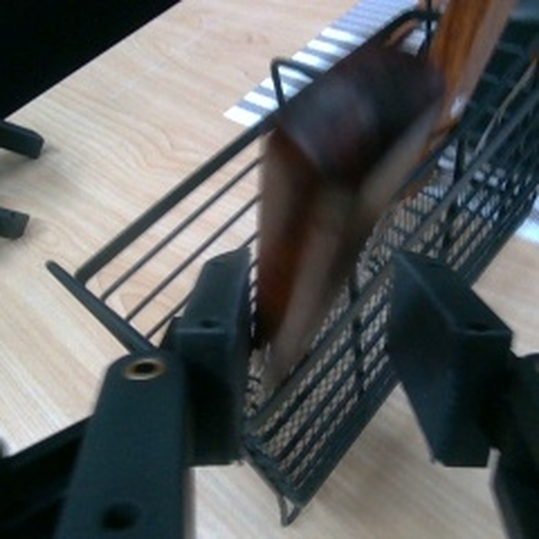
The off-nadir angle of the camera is 38 deg.
